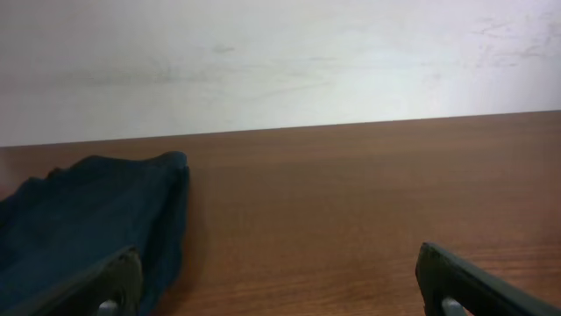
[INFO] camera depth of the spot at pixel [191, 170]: 48.7 cm
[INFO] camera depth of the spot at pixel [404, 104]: 64.8 cm
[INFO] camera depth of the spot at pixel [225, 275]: 30.0 cm
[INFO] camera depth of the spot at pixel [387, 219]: 36.9 cm
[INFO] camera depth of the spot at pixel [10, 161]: 52.6 cm
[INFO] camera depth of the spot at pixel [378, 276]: 29.3 cm
